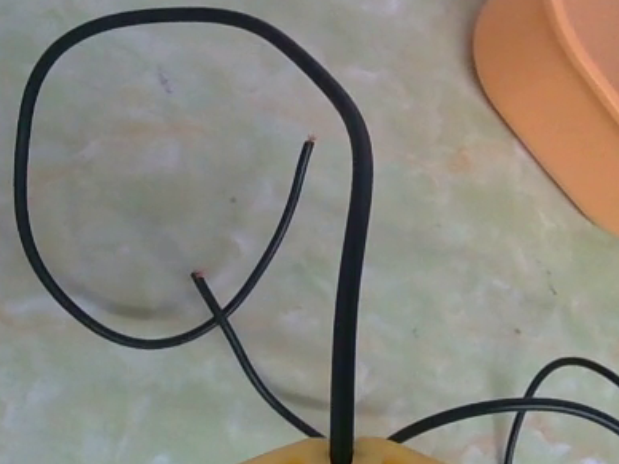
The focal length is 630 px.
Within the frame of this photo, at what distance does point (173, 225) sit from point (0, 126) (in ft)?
0.208

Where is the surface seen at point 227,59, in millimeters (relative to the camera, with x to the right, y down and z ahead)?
(-32, -67, 244)

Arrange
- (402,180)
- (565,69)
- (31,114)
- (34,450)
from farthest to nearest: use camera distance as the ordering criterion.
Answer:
(402,180), (565,69), (31,114), (34,450)

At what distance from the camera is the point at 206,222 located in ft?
0.746

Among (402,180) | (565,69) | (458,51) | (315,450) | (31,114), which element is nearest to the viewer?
(315,450)

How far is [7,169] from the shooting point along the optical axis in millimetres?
205

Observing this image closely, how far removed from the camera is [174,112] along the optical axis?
231 mm

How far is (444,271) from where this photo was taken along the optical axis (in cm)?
26.4

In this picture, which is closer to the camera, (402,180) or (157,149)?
(157,149)

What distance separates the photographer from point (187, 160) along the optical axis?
22.9cm

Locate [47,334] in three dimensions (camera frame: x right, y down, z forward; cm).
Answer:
(-8.2, 3.2, 19.9)

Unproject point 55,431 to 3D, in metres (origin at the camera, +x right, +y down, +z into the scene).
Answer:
(-0.078, 0.061, 0.194)

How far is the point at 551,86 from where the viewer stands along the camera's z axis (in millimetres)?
251

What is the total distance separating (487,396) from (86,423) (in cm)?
15.7

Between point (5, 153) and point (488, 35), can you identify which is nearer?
point (5, 153)

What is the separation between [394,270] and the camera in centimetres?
25.4

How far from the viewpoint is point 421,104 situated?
27.8cm

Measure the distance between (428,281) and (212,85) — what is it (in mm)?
117

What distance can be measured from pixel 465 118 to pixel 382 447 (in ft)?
0.739

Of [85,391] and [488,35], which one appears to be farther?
[488,35]

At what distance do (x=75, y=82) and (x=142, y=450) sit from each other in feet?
0.414

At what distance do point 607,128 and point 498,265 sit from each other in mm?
73

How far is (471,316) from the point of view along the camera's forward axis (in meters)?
0.264
